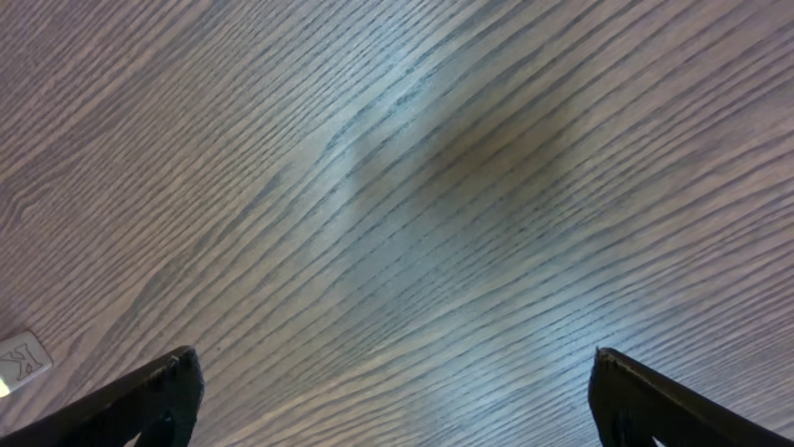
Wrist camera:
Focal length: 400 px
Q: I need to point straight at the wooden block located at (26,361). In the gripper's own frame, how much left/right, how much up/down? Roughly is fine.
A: Left by 0.25 metres, down by 0.13 metres.
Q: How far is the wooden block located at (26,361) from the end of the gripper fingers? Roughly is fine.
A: About 0.31 metres.
